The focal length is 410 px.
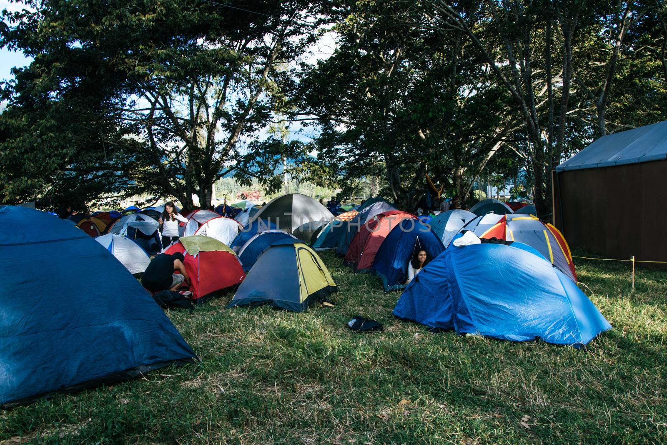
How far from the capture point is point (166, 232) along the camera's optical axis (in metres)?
10.2

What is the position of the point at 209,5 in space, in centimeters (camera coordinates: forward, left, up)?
(1498, 449, 789)

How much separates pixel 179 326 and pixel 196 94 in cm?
1444

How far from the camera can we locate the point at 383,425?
3.07 metres

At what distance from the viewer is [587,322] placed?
461 cm

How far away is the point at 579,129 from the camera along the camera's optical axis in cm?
1812

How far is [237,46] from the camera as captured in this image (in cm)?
1720

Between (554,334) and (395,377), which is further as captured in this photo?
(554,334)

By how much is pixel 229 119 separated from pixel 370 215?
7.89m

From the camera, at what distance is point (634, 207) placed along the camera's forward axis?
8.98 m

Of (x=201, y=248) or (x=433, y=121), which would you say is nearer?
(x=201, y=248)

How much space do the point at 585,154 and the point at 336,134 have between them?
9524mm

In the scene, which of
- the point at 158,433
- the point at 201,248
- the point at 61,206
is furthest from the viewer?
the point at 61,206

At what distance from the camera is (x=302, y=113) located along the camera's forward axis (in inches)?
695

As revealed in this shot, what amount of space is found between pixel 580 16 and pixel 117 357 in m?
13.5

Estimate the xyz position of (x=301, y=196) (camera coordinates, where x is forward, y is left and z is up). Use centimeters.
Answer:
(1413, 109, 90)

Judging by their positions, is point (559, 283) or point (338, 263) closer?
point (559, 283)

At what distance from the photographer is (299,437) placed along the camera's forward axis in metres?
2.97

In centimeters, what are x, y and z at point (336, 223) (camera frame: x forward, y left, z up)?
(1294, -8, -4)

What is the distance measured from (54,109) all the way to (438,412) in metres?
14.9

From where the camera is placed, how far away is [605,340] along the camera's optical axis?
4.47m

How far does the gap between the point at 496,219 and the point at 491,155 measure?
1122 centimetres

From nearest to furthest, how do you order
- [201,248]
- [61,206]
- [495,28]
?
1. [201,248]
2. [495,28]
3. [61,206]
